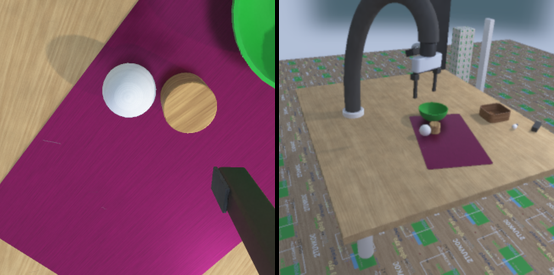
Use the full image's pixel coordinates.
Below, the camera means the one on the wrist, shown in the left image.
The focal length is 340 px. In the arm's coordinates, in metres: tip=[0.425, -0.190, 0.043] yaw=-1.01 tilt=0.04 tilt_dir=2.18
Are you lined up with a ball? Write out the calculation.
Ball: pixel (129, 90)
Going straight down, the gripper lands at: (114, 93)
Gap right in the image ≈ 0.011 m
Gap up in the image ≈ 0.004 m
Image right, in the arm's axes = (cos(yaw), sin(yaw)) = (cos(-1.01), sin(-1.01)) = (0.532, -0.847)
Image up, in the arm's axes = (-sin(yaw), cos(yaw)) = (0.847, 0.532)
Move = gap right × image right + gap up × image up = 0.011 × (0.532, -0.847) + 0.004 × (0.847, 0.532) = (0.009, -0.007) m
Goal = tip + move = (0.425, -0.190) + (0.009, -0.007) = (0.434, -0.197) m
Length of the move = √(0.009² + (-0.007)²) = 0.011 m
Lined up (within 0.02 m)? 0.011 < 0.02, so yes
